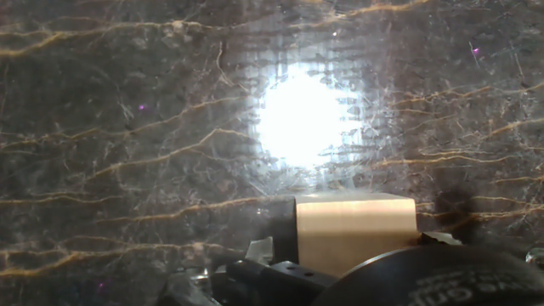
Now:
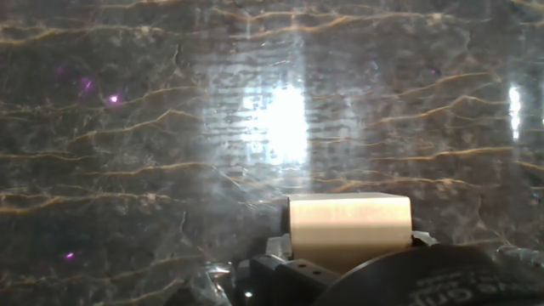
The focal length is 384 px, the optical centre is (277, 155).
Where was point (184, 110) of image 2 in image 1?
[234, 129]
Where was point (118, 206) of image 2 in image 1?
[155, 262]
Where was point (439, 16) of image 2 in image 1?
out of view
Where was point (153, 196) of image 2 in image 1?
[200, 246]
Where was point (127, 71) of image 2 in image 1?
[158, 82]
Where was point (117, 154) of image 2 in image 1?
[151, 191]
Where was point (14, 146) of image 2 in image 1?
[18, 188]
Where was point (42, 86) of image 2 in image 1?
[49, 107]
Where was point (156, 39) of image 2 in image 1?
[193, 37]
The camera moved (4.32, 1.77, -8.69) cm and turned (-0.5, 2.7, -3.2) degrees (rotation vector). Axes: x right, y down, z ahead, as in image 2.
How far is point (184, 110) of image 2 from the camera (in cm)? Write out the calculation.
Same point in image 1: (234, 129)
Lens distortion: small
Without the rotation = (234, 129) rotated by (0.5, -2.7, 3.2) degrees = (217, 123)
Shift in x = 217 − 184 = 33 px
Pixels from centre = 217 − 277 = -60 px
Depth = (focal length × move right − pixels from centre × move ahead) ÷ shift = (384 × 4.32 − (-60) × (-8.69)) ÷ 33 = (1658.88 − 521.4) ÷ 33 = 1137.48 ÷ 33 = 34.5 cm
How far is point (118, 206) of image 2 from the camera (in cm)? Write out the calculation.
Same point in image 1: (155, 262)
Lens distortion: small
Without the rotation = (155, 262) rotated by (0.5, -2.7, 3.2) degrees = (129, 253)
Shift in y = 253 − 206 = 47 px
Pixels from centre = 253 − 155 = 98 px
Depth = (focal length × move down − pixels from centre × move ahead) ÷ shift = (384 × 1.77 − 98 × (-8.69)) ÷ 47 = (679.68 − (-851.62)) ÷ 47 = 1531.3 ÷ 47 = 32.6 cm
